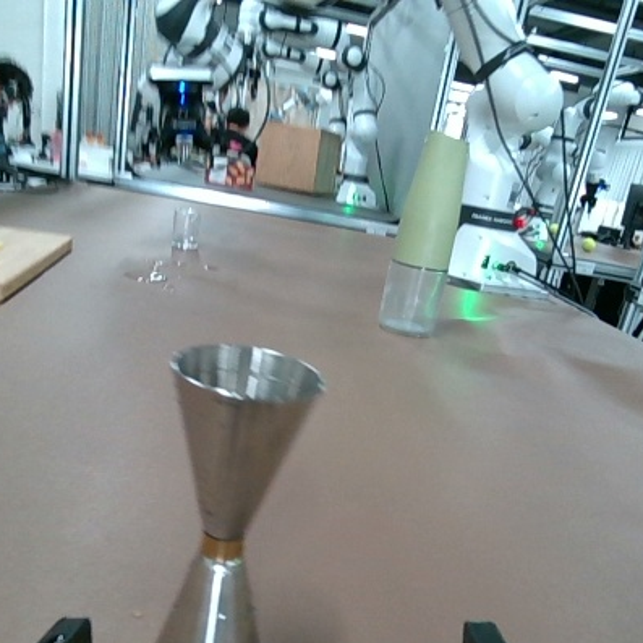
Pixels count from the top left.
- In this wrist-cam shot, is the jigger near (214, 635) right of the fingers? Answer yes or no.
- No
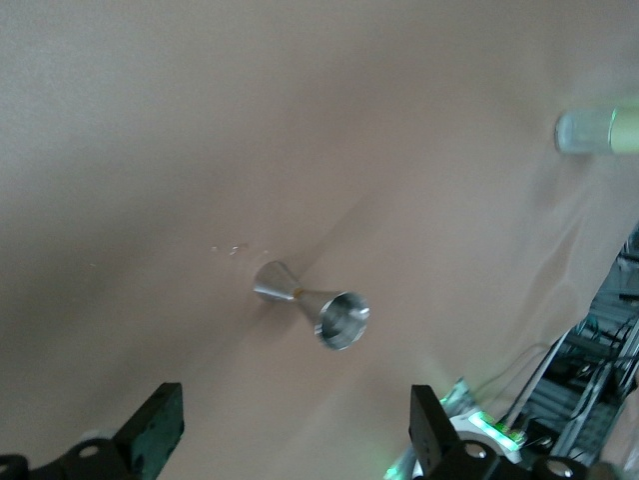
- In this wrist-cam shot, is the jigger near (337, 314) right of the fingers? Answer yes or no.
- Yes
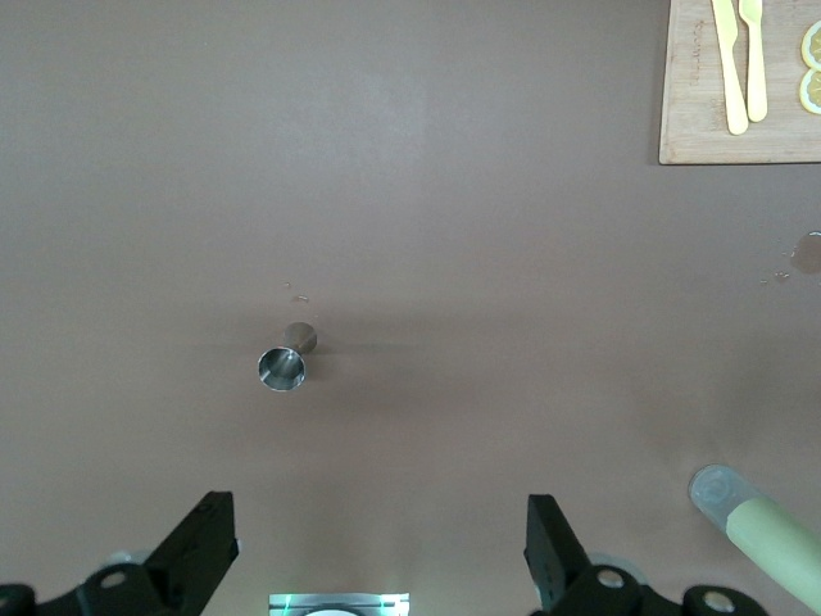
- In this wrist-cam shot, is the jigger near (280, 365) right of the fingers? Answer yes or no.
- No
